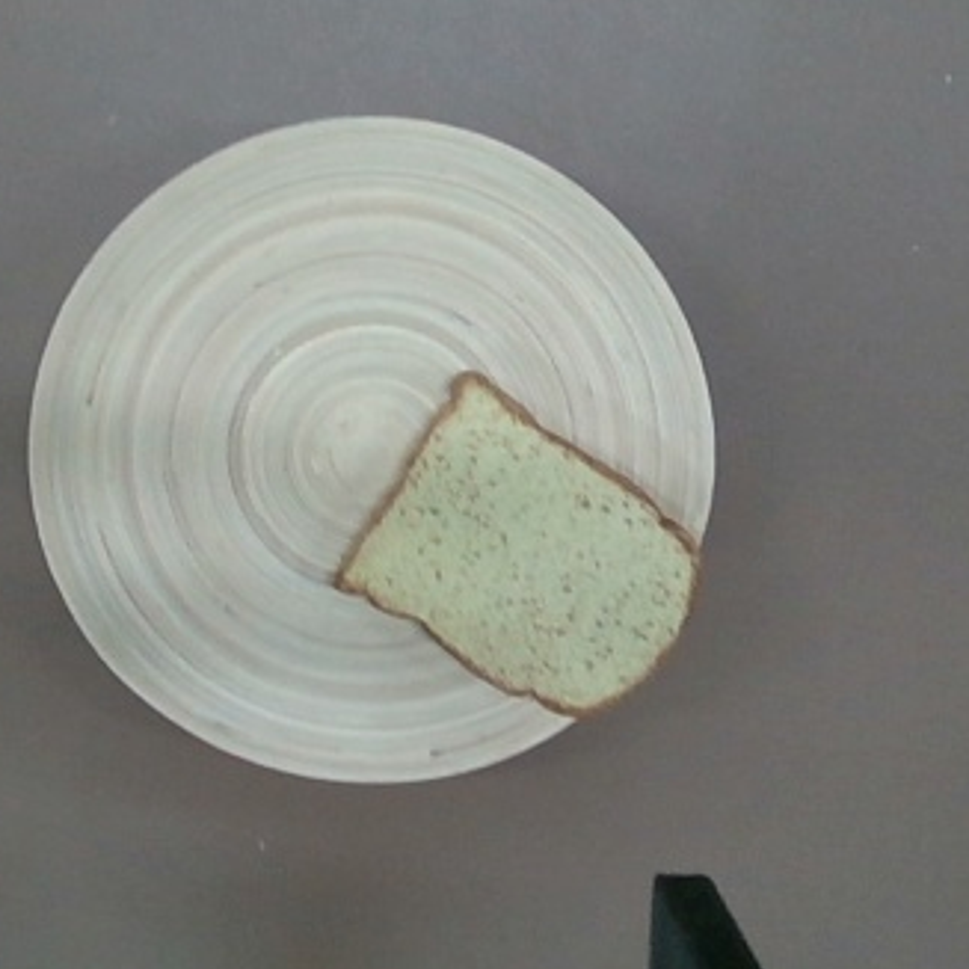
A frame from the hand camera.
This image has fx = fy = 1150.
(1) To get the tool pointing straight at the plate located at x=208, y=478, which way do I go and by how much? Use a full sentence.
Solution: Move 2.9 inches left and 0.9 inches up to align with the plate.
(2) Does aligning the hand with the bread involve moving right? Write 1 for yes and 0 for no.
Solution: 1
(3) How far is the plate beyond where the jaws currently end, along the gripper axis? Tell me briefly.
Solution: Approximately 14.5 inches.
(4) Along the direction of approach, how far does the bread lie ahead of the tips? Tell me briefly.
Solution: Around 13.7 inches forward.
